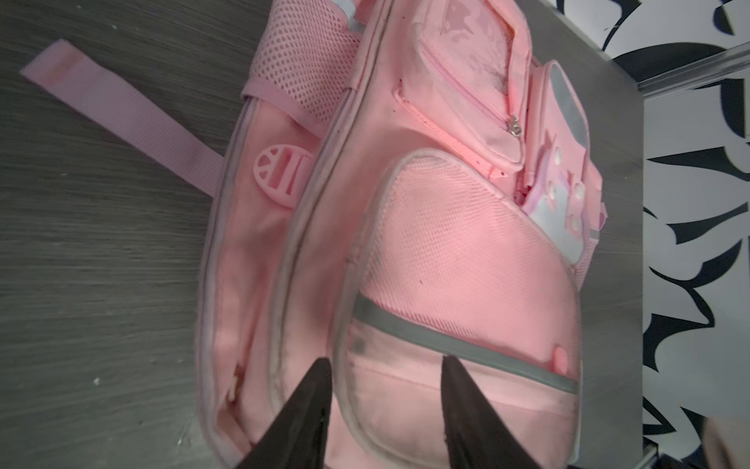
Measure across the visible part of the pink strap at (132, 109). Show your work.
Real size ≈ 2.7 cm
Edge pixels: (116, 134), (142, 94)
Size in the image = √((142 − 116)² + (134 − 94)²) = 48 px
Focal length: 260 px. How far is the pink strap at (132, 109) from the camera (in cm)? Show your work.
Depth = focal length × real size / size in the image = 260 × 2.7 / 48 = 14.6 cm
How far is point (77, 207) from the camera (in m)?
0.14
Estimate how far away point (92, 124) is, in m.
0.15
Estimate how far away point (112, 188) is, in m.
0.15
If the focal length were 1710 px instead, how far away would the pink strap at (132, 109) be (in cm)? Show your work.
Depth = focal length × real size / size in the image = 1710 × 2.7 / 48 = 96.2 cm
